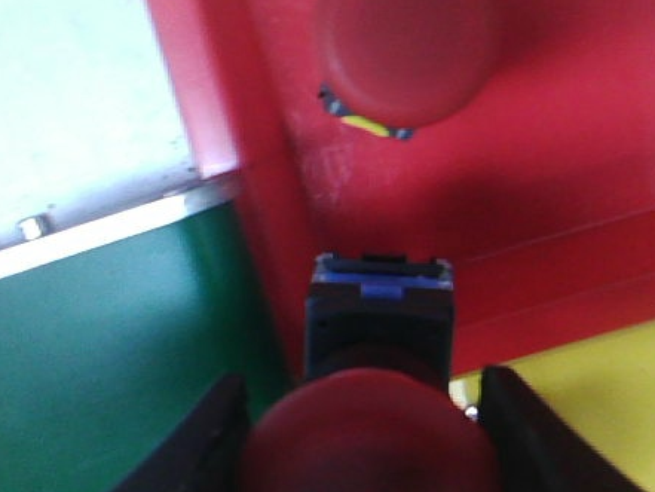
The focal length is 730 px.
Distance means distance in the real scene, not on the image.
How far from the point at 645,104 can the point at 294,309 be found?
126 millimetres

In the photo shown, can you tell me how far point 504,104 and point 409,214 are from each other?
0.045 metres

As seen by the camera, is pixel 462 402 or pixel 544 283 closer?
pixel 544 283

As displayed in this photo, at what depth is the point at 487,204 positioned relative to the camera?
22.7 cm

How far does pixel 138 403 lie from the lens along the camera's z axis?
6.59 inches

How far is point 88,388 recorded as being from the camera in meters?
0.167

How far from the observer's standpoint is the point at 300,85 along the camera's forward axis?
0.727 ft

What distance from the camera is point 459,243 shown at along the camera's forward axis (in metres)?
0.229

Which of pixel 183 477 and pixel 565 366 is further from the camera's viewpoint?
pixel 565 366

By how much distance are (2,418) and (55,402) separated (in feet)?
0.040

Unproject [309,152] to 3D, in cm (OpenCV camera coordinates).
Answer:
(-0.5, -2.9, 22.4)

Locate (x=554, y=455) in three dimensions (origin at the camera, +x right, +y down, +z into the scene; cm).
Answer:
(2.7, 2.4, 8.5)

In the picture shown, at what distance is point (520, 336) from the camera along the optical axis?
0.667 ft

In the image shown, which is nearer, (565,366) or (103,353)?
(103,353)

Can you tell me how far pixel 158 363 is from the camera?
0.544 ft

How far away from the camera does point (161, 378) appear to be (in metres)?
0.166

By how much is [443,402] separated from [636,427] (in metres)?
0.169

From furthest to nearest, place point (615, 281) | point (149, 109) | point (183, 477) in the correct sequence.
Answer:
point (149, 109) → point (615, 281) → point (183, 477)

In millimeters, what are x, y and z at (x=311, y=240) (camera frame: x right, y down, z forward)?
(-5, -2, 221)

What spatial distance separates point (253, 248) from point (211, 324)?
0.021m

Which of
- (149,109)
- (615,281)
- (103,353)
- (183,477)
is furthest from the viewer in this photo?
(149,109)

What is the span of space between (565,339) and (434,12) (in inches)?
4.05

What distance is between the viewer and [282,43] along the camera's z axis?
0.721 ft
